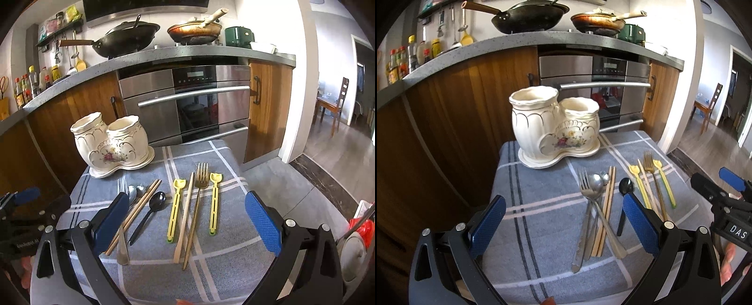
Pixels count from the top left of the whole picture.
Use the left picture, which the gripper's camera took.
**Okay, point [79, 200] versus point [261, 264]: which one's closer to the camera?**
point [261, 264]

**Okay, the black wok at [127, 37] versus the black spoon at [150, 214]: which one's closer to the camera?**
black spoon

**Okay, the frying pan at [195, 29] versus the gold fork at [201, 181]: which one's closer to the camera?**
gold fork

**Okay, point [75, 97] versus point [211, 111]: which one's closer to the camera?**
point [75, 97]

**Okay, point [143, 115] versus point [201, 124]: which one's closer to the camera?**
point [143, 115]

